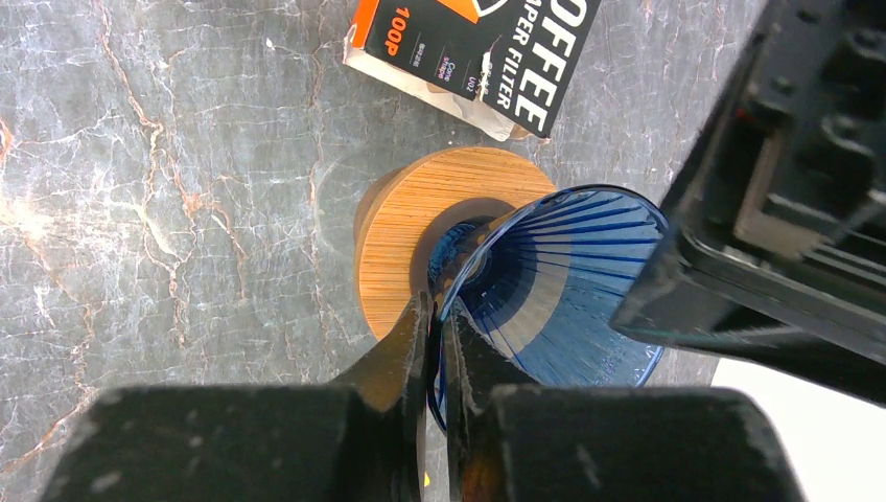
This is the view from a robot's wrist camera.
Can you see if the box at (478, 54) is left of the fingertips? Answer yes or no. No
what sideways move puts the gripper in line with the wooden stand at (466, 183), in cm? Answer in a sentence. The side offset from the fingertips to the wooden stand at (466, 183) works out to 1.2 cm right.
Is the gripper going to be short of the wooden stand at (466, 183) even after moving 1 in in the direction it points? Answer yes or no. Yes
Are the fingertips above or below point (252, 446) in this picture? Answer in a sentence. The fingertips appear above point (252, 446) in the picture.
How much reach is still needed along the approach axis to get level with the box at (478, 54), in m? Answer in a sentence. The approach depth from the fingertips to the box at (478, 54) is about 0.172 m.
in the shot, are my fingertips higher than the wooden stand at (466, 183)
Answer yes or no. No.
